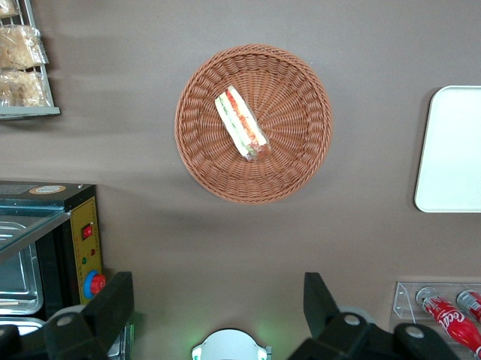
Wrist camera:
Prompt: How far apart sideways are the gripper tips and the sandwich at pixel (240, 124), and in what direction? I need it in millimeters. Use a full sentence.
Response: The sideways correction needed to align the end effector with the sandwich at pixel (240, 124) is 11 mm right.

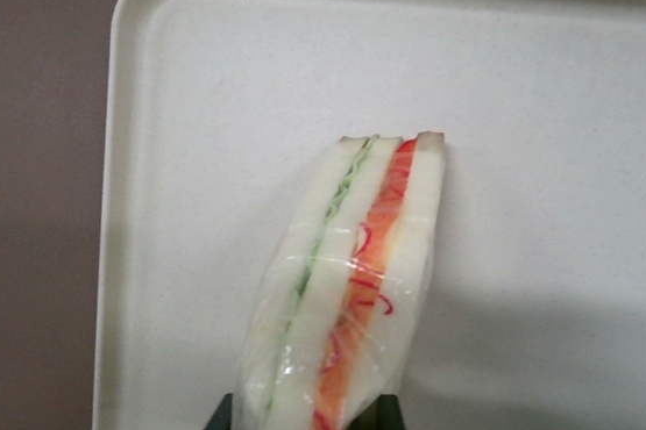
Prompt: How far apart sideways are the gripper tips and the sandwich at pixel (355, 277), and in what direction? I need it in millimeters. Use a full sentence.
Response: The sideways correction needed to align the end effector with the sandwich at pixel (355, 277) is 15 mm right.

